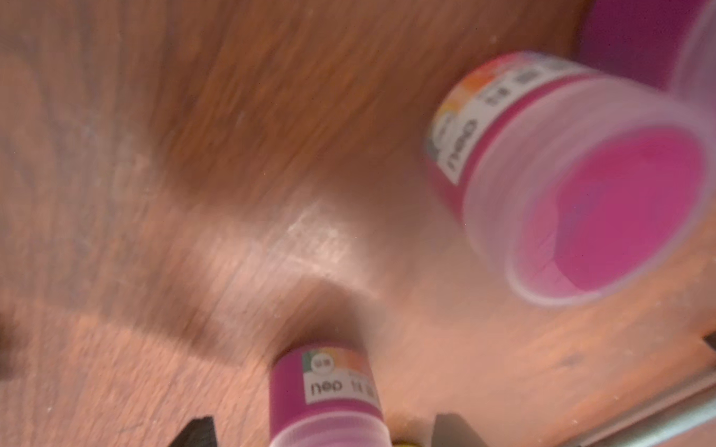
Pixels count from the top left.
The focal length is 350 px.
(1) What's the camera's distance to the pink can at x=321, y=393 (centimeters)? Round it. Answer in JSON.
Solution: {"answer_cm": 10}
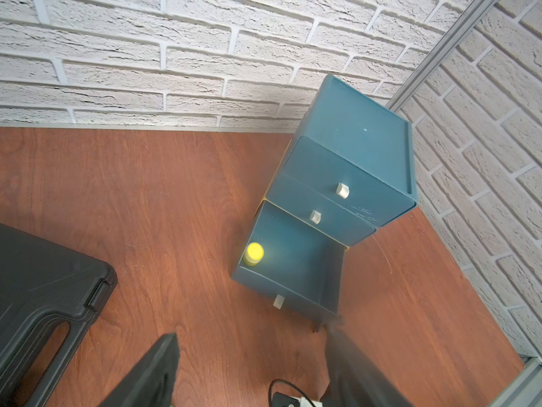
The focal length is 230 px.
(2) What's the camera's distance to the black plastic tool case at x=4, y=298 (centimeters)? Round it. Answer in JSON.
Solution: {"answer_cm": 23}
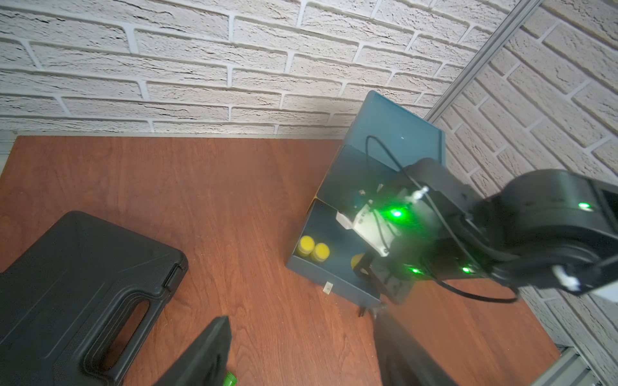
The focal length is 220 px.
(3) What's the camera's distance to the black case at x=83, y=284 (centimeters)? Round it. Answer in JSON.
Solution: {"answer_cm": 29}
